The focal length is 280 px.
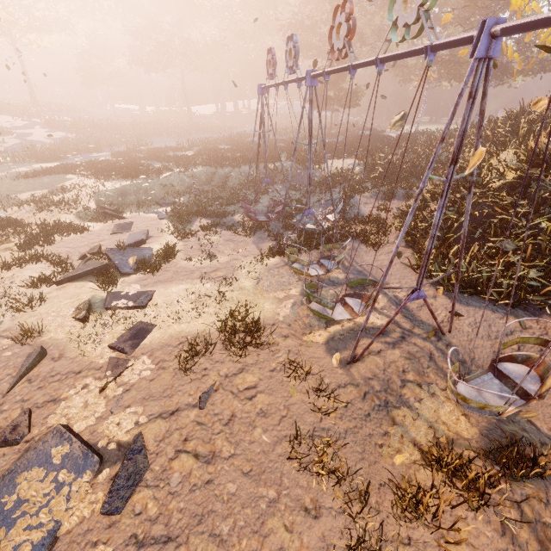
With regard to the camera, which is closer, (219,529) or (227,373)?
(219,529)

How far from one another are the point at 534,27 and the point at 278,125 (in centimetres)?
5876

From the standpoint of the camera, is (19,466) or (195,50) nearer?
(19,466)

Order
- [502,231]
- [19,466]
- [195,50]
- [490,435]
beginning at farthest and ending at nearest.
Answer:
[195,50], [502,231], [490,435], [19,466]

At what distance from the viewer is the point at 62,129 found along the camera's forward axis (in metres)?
41.7

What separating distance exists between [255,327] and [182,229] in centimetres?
786

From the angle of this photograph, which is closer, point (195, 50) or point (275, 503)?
point (275, 503)

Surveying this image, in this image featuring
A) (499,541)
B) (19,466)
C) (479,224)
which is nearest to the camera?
(499,541)

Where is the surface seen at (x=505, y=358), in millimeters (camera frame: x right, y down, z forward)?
(5061, 1826, 6055)

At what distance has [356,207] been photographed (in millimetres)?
16094

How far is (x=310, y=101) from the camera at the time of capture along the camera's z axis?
902cm

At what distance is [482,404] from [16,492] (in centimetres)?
804

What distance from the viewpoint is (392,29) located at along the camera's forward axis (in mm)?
5348

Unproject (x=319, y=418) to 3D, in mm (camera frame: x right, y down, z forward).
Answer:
(890, 2878, 5531)

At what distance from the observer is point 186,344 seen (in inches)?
292

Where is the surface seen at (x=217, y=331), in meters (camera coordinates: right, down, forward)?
(-1.64, 1.59, 7.77)

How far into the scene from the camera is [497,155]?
11.1 metres

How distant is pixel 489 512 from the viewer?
4188 mm

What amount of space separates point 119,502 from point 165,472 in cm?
74

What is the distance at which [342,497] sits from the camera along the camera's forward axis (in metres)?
4.29

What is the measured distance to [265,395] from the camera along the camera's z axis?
602 cm

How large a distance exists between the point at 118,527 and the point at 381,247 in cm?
1152

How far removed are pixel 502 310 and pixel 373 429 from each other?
5.61 meters
